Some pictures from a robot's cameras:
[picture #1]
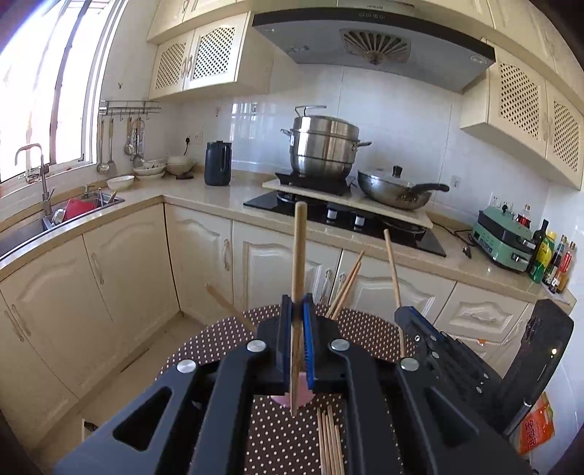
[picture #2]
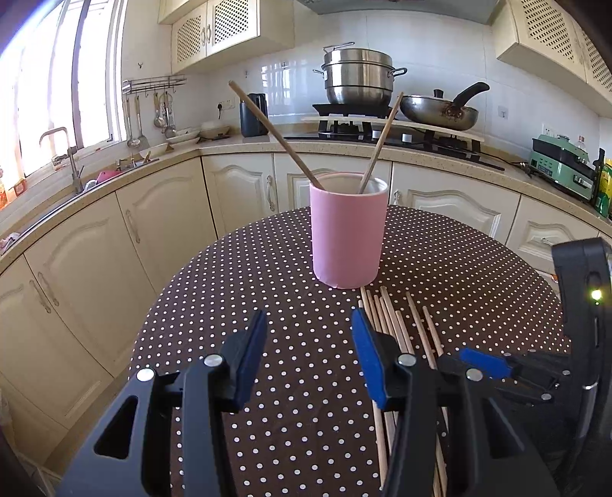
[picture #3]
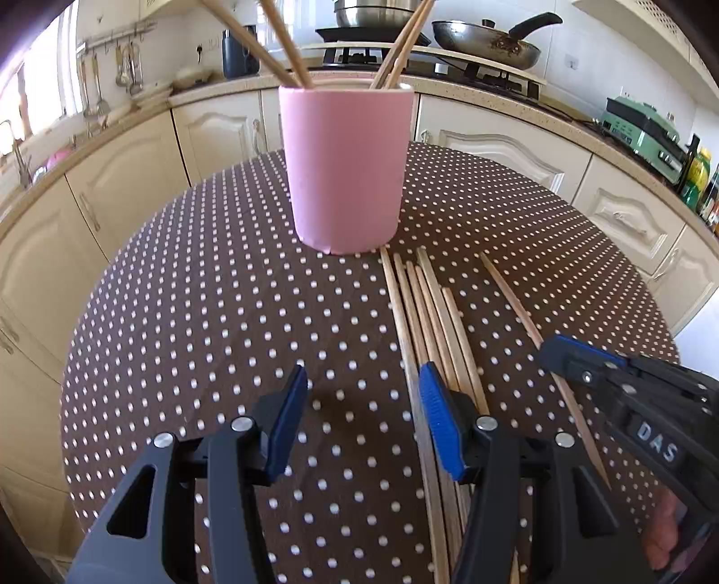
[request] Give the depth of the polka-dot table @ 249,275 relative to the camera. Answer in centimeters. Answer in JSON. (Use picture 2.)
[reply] {"estimate_cm": 28.5}
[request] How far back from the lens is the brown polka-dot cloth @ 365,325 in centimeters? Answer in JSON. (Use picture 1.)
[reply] {"estimate_cm": 46.6}
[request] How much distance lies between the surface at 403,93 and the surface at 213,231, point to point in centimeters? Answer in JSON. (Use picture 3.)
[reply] {"estimate_cm": 17.9}
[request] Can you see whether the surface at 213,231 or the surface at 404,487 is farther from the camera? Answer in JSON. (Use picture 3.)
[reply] {"estimate": "surface at 213,231"}
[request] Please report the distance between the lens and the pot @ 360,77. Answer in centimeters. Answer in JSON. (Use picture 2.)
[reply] {"estimate_cm": 64.8}
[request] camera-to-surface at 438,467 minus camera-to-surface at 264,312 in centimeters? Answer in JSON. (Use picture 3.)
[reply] {"estimate_cm": -5.1}
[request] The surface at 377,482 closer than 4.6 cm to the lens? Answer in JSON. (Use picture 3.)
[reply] {"estimate": false}
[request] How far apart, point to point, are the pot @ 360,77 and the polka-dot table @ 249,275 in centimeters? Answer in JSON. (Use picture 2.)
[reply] {"estimate_cm": 79.9}
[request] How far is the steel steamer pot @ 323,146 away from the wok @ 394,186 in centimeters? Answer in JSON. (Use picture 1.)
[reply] {"estimate_cm": 29.8}
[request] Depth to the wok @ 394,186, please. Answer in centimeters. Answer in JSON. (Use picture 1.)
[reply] {"estimate_cm": 69.9}
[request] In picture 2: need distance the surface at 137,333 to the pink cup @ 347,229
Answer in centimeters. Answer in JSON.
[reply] {"estimate_cm": 103.1}
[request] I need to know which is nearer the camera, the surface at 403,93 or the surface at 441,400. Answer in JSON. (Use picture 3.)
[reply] {"estimate": "surface at 441,400"}
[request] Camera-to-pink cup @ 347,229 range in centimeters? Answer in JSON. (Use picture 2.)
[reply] {"estimate_cm": 22.0}
